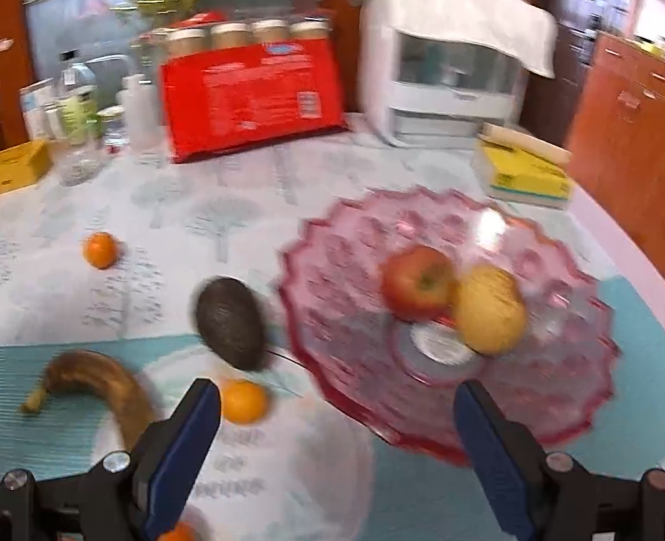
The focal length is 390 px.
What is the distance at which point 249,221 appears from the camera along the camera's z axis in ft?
1.427

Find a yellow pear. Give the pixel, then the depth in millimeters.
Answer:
(489, 310), 274 millimeters

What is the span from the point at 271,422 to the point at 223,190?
12.83 inches

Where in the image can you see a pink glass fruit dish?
[560,402]

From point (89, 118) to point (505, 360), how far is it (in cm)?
71.8

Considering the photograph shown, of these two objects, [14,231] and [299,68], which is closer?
[14,231]

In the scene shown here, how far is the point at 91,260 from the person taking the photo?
1.148 ft

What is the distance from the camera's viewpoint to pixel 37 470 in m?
0.201

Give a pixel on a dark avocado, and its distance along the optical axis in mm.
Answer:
[228, 322], 273 mm

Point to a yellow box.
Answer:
(6,170)

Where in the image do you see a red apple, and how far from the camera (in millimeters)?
[420,282], 301 millimeters

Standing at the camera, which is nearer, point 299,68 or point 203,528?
point 203,528

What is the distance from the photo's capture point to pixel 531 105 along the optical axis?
280.7 centimetres

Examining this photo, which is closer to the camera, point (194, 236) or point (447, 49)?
point (194, 236)

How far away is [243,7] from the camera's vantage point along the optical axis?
22.83 inches

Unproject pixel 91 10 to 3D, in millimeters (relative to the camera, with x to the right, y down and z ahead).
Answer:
(-462, -500, 495)

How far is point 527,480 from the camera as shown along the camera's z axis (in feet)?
0.212

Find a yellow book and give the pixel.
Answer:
(523,170)

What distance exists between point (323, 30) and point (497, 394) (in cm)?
58.3

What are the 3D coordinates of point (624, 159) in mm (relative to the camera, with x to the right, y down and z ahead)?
(1531, -599, 1523)

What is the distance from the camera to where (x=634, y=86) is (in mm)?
1325

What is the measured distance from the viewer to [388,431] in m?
0.190

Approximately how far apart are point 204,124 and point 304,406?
42.6 centimetres
